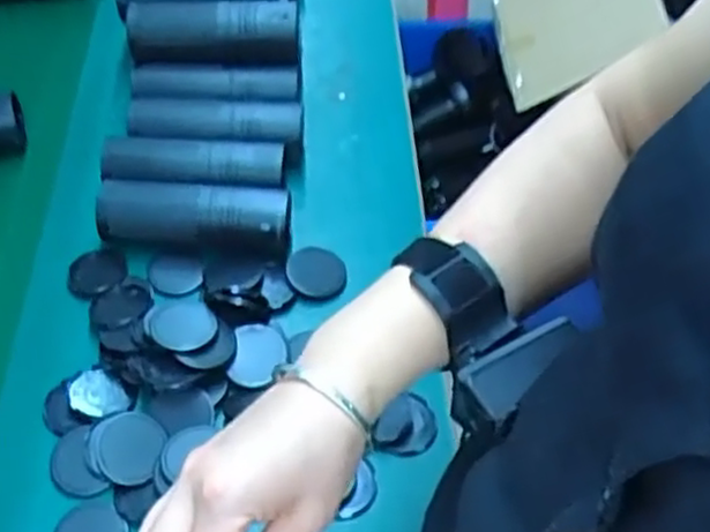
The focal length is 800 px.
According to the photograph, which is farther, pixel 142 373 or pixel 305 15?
pixel 305 15

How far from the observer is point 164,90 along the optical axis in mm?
762

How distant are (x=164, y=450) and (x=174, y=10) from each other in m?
0.44

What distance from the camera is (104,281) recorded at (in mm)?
662

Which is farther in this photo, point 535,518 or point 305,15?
point 305,15

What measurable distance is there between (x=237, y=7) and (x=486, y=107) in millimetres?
863

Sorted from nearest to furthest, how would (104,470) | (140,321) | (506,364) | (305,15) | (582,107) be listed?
(506,364), (582,107), (104,470), (140,321), (305,15)

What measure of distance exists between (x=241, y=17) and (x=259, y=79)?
5.9 cm

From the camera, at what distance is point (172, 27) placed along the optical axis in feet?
2.52

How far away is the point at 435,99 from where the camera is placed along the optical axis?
1.51 meters

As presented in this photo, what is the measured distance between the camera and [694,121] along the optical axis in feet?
0.76

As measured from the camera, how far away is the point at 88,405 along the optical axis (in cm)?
58.7

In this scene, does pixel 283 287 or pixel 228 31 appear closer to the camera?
pixel 283 287

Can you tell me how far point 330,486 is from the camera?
0.35m

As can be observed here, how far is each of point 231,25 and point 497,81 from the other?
893 mm

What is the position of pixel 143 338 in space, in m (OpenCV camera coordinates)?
(-0.161, 0.055, 0.598)

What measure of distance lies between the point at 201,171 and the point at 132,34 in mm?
175

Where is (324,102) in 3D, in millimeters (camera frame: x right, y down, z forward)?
(-32, -170, 830)

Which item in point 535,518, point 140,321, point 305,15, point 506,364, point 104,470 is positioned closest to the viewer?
point 535,518

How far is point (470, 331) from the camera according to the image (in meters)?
0.38

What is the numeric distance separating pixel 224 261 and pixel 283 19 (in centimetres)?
24.7

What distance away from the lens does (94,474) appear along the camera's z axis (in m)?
0.55

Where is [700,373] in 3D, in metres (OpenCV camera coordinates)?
(0.083, 0.026, 0.198)
